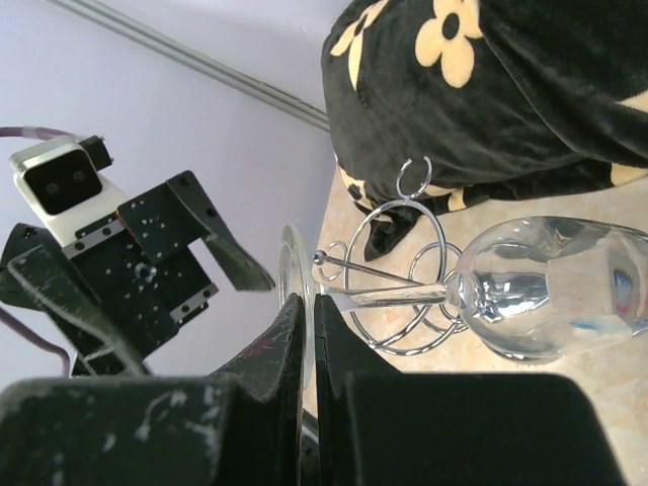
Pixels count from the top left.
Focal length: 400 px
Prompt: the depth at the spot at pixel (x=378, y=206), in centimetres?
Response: 70.8

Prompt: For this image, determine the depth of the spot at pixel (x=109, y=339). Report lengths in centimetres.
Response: 21.9

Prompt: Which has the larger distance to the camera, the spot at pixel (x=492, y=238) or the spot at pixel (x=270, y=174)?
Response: spot at pixel (x=270, y=174)

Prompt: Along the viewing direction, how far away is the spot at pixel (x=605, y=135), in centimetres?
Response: 36.7

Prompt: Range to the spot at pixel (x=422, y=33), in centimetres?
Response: 44.1

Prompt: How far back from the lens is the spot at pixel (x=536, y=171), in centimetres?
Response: 51.0

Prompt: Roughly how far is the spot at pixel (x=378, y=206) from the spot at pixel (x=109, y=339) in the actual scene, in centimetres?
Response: 54.8

